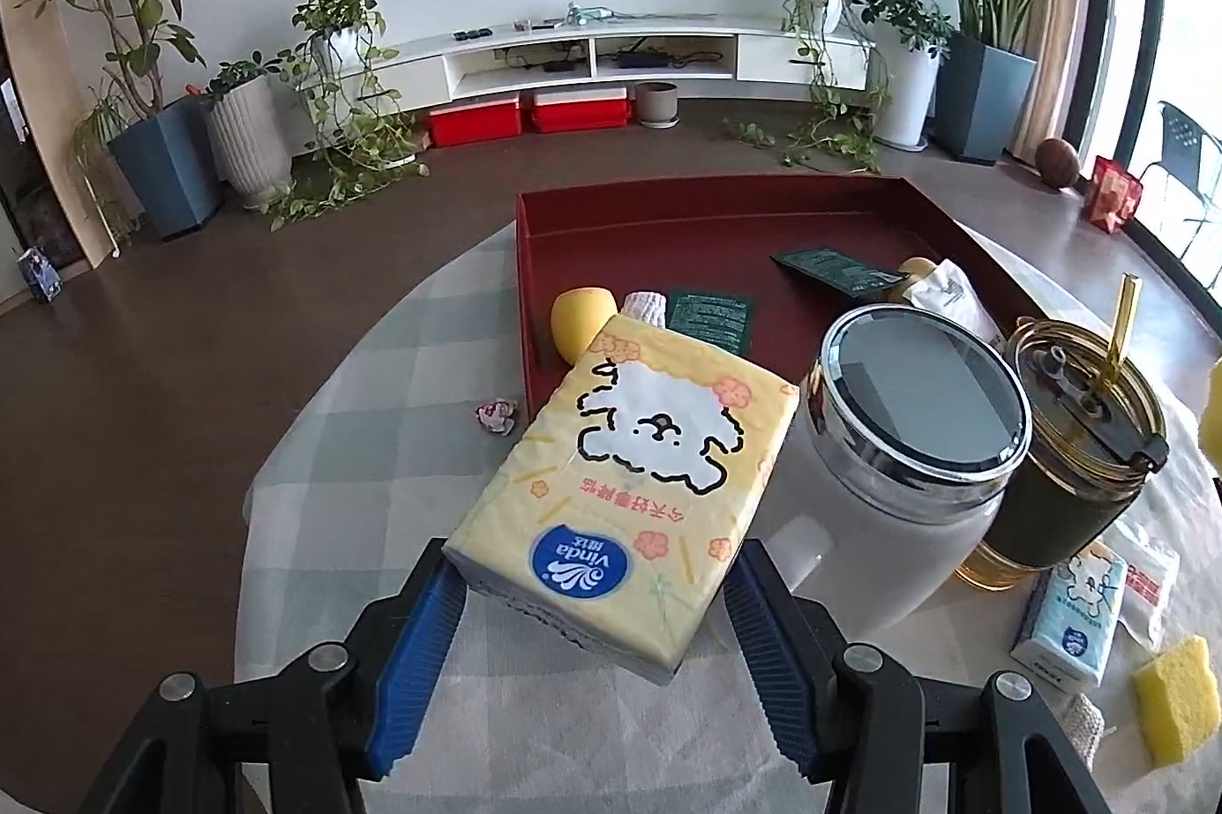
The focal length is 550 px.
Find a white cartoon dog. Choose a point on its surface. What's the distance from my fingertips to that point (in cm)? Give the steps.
Where the fingertips would meet: at (591, 553), depth: about 13.1 cm
White cartoon dog: at (667, 427), depth: about 11.7 cm
Forward = object depth - fingertip depth = 11.7 - 13.1 = -1.4 cm
Right of the fingertips: about 1.6 cm
Down from the fingertips: about -3.1 cm
Total distance = sqrt(forward^2 + right^2 + down^2) = sqrt((-1.4)^2 + 1.6^2 + (-3.1)^2) = 3.8 cm
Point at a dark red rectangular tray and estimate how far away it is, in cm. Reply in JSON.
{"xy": [711, 236], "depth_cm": 40.5}
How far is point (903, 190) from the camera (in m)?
0.410
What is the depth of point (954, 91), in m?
1.508
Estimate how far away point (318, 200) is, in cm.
153.8
